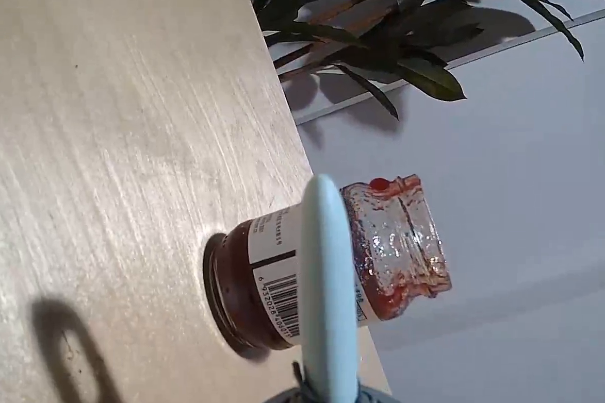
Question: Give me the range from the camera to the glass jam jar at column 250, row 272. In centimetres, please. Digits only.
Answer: 19.3

